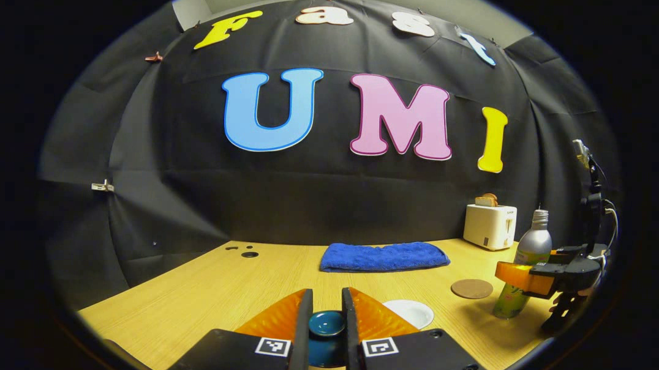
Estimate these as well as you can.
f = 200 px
The teacup lid located at <326, 323> has a depth from the camera of nine centimetres.
Pixel <270, 168> has a depth from the camera of sixty centimetres.
The blue towel located at <384, 257> has a depth from the camera of forty-nine centimetres.
The table located at <193, 294> has a depth from the camera of twenty-five centimetres.
